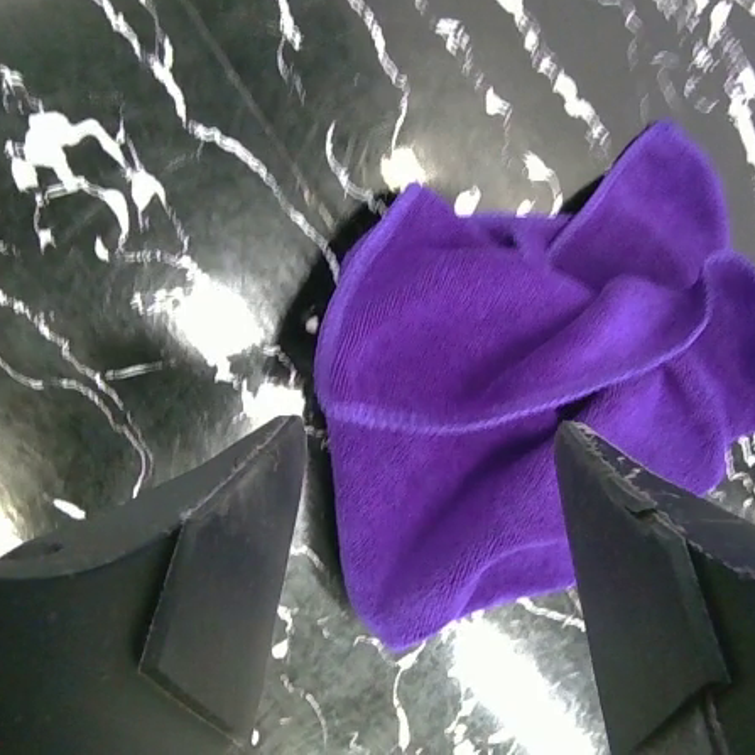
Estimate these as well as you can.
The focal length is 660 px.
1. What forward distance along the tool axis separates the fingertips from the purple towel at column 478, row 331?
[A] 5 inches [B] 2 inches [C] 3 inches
[C]
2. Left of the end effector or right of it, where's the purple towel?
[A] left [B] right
[B]
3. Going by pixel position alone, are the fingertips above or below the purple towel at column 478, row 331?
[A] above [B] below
[B]
